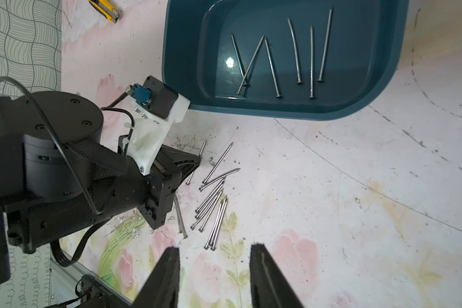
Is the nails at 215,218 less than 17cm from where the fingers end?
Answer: No.
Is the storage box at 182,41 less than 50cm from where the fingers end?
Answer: Yes.
